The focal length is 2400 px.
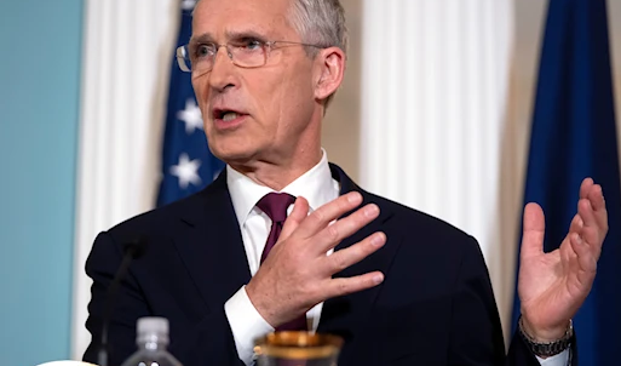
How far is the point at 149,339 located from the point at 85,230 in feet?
16.7

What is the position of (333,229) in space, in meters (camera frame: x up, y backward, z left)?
(-0.08, -4.36, -0.04)

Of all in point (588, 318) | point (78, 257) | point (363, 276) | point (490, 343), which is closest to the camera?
point (363, 276)

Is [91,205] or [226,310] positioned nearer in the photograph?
[226,310]

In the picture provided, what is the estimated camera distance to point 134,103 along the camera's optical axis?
8731mm

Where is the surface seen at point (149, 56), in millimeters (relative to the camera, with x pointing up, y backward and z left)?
(465, -8809, 591)

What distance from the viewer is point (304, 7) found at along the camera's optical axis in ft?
19.5

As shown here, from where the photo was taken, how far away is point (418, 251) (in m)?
5.54

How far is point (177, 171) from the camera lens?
323 inches

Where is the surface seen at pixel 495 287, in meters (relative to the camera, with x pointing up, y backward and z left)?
(-0.35, -7.95, -0.61)

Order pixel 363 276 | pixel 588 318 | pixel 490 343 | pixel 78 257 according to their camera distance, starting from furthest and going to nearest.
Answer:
pixel 78 257, pixel 588 318, pixel 490 343, pixel 363 276

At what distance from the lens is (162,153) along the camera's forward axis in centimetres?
829

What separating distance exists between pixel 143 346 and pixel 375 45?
4984 millimetres

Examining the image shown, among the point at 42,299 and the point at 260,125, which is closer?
the point at 260,125

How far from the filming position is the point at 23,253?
8.78 meters

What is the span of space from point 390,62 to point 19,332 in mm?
1670

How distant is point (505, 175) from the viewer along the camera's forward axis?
8035mm

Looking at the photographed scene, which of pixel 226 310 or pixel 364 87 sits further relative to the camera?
pixel 364 87

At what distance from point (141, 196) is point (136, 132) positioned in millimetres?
239

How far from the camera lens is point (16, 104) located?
29.6 ft

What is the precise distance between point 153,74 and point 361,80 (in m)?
0.77

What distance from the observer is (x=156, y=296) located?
204 inches

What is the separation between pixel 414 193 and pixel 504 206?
1.07 feet
